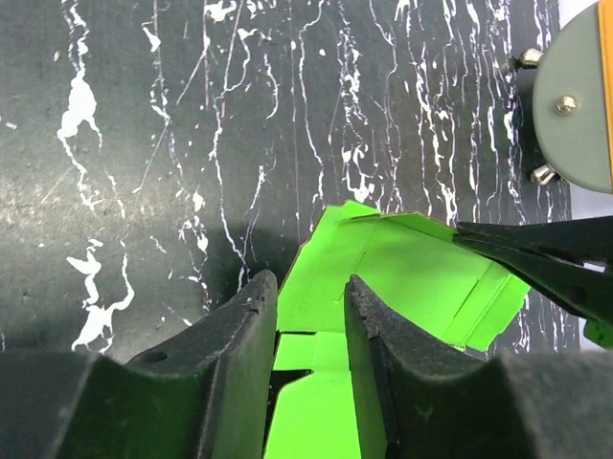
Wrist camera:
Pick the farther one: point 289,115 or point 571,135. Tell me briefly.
Point 571,135 is further.
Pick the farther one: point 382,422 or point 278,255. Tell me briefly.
Point 278,255 is further.
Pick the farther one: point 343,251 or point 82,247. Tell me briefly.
Point 343,251 is further.
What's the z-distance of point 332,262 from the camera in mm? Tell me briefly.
Around 215 millimeters.
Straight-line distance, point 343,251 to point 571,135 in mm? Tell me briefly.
Just about 419 millimeters.
